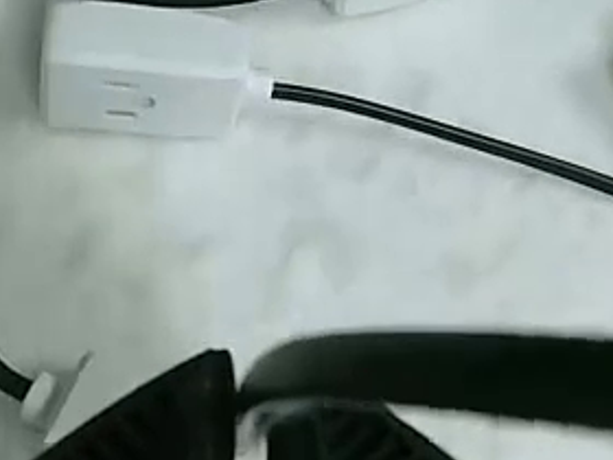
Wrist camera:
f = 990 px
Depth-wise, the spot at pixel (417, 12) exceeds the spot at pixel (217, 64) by 4 cm.
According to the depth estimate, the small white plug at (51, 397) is 22 cm from the camera.
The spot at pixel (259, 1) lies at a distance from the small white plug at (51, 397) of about 12 cm.
